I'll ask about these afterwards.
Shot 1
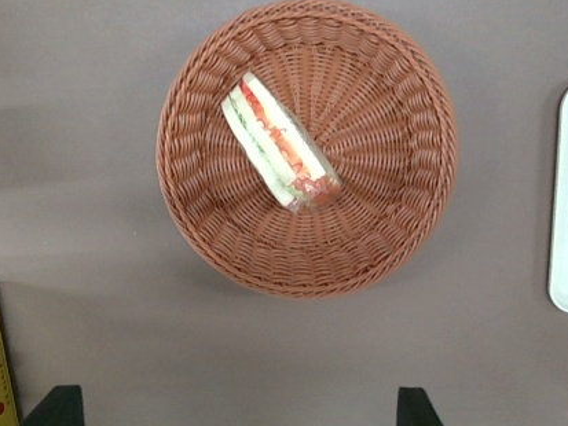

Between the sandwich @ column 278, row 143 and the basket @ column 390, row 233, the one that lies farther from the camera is the basket.
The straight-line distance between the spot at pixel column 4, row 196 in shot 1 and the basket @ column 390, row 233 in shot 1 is 43 centimetres.
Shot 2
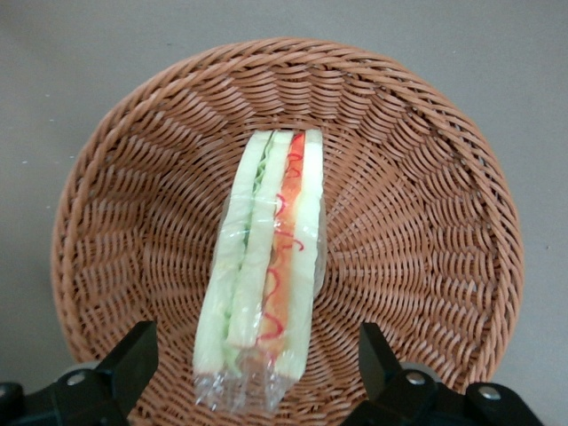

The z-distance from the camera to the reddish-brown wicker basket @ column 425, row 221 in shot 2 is 25 centimetres.
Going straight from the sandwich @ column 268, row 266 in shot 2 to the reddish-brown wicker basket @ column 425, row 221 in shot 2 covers 14 centimetres.
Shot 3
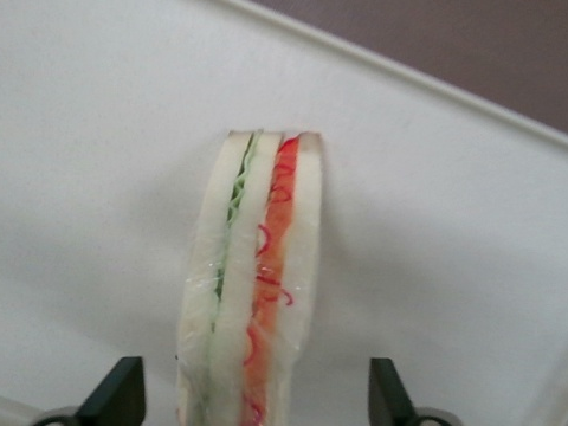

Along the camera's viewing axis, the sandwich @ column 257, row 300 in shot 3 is 17 centimetres out.
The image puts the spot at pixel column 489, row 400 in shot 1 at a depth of 65 centimetres.
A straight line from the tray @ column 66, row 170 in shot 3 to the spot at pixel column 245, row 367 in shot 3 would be 15 centimetres long.
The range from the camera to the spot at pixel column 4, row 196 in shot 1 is 59 centimetres.
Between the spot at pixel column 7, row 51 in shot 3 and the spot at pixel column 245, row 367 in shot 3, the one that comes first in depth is the spot at pixel column 245, row 367 in shot 3.
